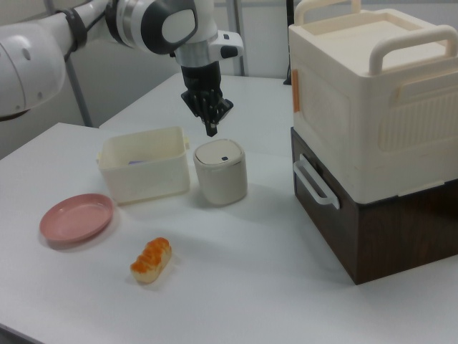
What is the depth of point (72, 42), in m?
0.703
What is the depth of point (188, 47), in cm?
78.0
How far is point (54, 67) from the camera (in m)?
0.571
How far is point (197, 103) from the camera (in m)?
0.895
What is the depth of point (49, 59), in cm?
56.3
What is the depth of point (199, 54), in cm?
78.8
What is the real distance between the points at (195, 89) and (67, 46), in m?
0.247
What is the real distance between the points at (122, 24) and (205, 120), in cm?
28.3
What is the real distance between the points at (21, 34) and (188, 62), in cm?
31.6
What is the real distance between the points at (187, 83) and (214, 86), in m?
0.052
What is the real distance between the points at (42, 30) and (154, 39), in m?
0.175
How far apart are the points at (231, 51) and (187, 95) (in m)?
0.163
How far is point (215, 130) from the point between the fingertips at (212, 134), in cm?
2.1
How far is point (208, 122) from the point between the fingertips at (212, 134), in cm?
4.2
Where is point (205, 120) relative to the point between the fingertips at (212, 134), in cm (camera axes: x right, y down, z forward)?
-1.4, -2.8, -3.1
